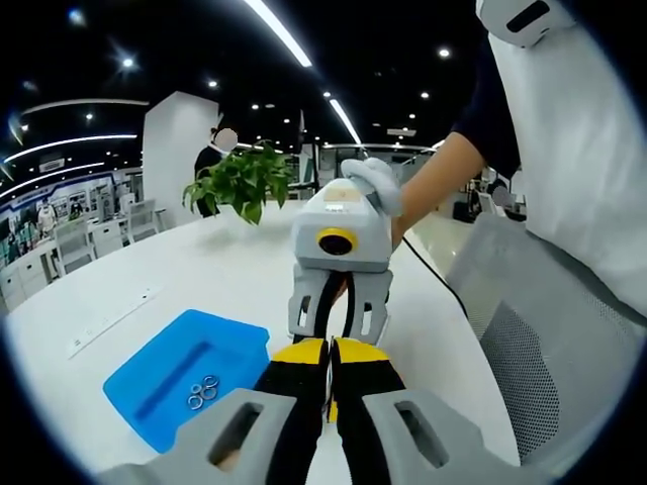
- camera distance: pixel x=216, y=180 less than pixel x=295, y=67?
- Yes.
- Depth-wise, pixel x=431, y=382 or pixel x=171, y=188: which comes first?
- Pixel x=431, y=382.
- Which is closest to the camera between pixel x=188, y=238 and pixel x=405, y=147?
- Pixel x=188, y=238.
- How far is pixel x=268, y=304 from where the picture was taken? Round it. Say it as you would aloud.
- Thirty-four centimetres.
- How far are pixel x=268, y=304 and pixel x=295, y=67 from each other? Round it. Say it as you would aloud.
- Three hundred seventy centimetres.
- Next, the distance between pixel x=431, y=382 and pixel x=171, y=188. Round it. Say it as you would aloud.
- Three hundred thirty-nine centimetres.
